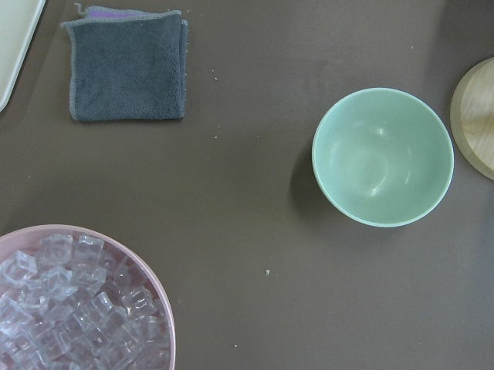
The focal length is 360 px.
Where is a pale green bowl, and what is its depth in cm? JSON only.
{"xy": [383, 148], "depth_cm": 38.2}
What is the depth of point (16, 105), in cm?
40.0
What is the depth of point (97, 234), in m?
0.293
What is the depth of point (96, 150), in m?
0.394
